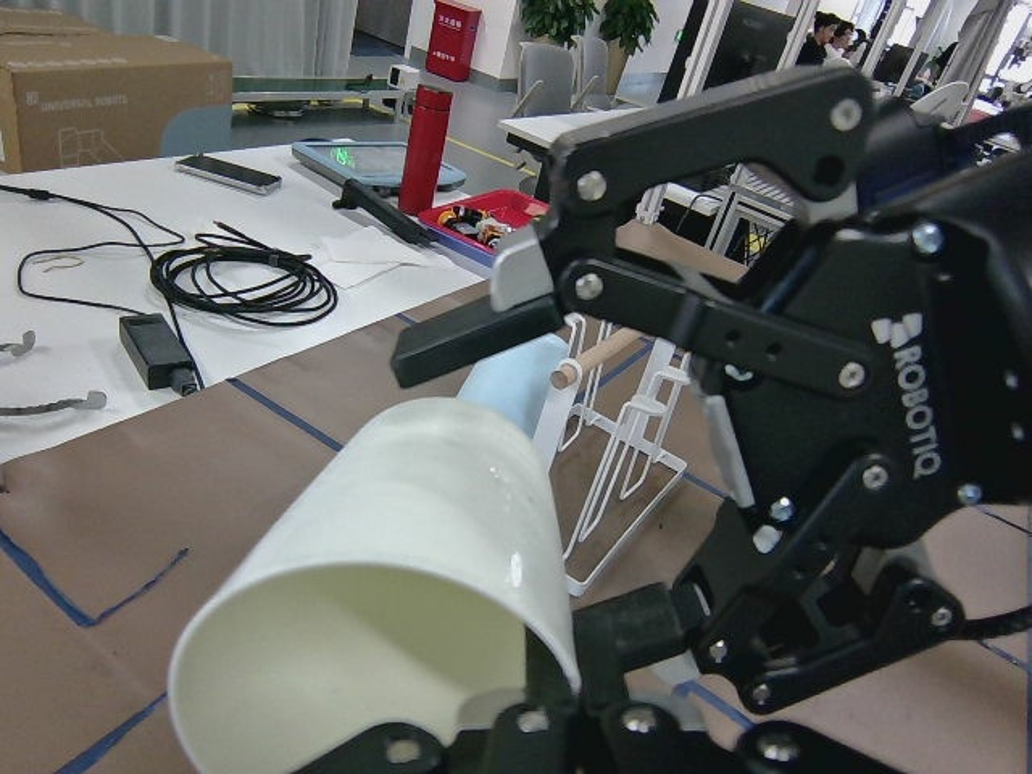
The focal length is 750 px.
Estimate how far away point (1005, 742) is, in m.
0.563
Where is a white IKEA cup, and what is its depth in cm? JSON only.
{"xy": [381, 605], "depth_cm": 17.6}
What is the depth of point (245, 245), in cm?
106.8
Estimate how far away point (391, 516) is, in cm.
12.8
